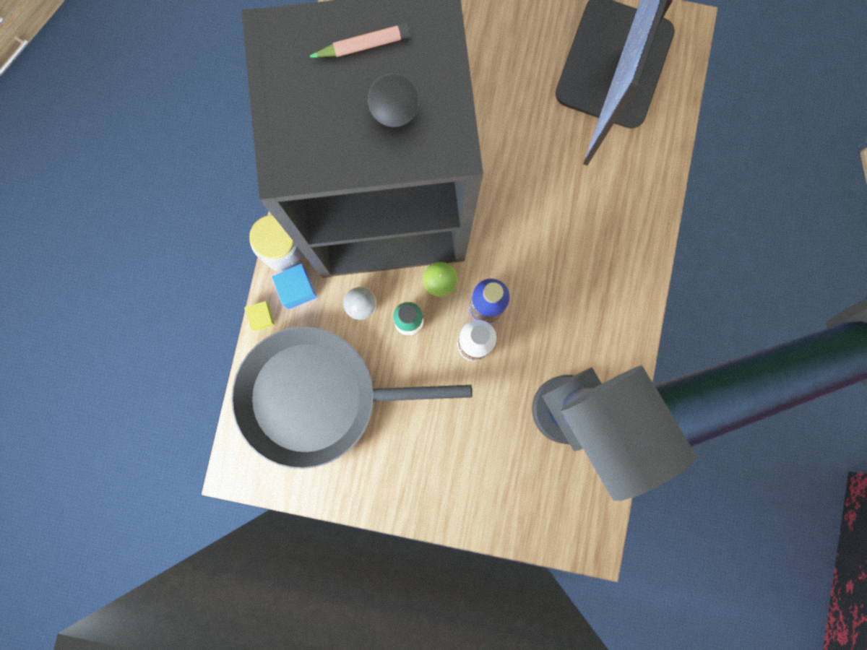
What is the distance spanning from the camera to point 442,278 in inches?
52.21

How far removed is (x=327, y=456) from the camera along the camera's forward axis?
1317 mm

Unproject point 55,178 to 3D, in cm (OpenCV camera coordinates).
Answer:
(-104.3, -40.6, 215.3)

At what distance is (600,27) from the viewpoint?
4.676 ft

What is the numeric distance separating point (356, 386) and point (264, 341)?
17.6cm

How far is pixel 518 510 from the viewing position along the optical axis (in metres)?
1.336

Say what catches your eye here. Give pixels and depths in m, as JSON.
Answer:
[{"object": "bottle", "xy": [489, 300], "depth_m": 1.215}]

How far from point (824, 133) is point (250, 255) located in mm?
1629

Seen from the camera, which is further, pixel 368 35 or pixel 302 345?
pixel 302 345

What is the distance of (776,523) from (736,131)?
107.1 centimetres

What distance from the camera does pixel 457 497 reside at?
133.8 cm

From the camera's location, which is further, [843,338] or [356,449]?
[356,449]

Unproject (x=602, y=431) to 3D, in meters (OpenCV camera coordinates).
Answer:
(0.154, 0.097, 0.711)

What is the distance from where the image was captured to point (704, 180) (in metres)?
2.156

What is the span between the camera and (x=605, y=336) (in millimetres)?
1371

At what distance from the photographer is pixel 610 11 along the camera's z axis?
1429 mm

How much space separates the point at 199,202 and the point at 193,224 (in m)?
0.063

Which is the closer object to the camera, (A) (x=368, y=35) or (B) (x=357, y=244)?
(A) (x=368, y=35)
